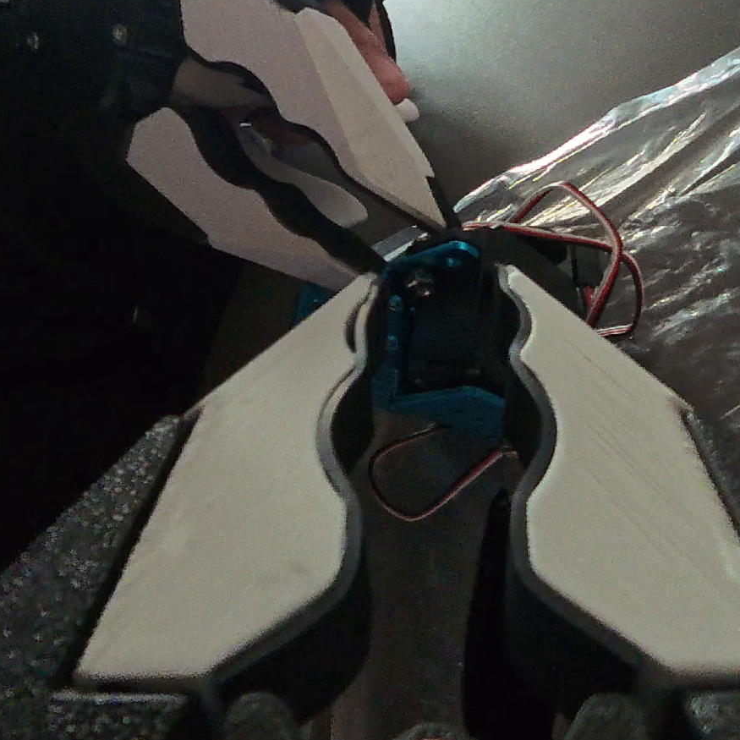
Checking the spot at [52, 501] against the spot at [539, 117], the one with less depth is the spot at [539, 117].
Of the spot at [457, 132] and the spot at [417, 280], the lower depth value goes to the spot at [417, 280].
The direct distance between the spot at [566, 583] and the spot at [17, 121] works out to 27.5 centimeters.
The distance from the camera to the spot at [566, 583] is 7.0 centimeters.
